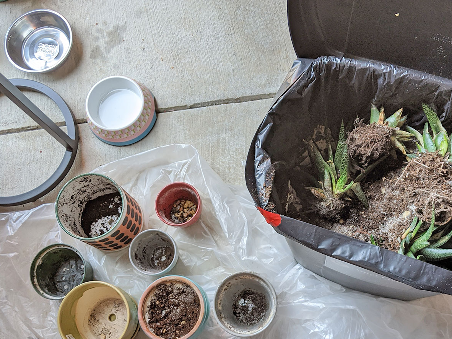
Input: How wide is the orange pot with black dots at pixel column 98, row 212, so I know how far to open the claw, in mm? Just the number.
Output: 146
